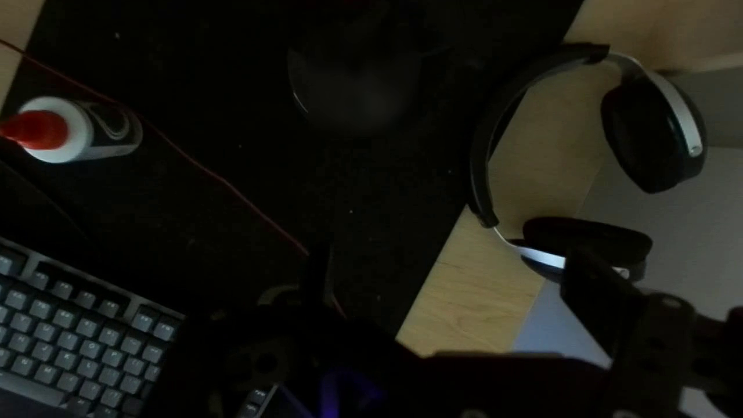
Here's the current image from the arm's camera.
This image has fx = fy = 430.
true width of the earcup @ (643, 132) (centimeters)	6
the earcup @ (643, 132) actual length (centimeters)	11
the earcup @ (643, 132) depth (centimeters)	40
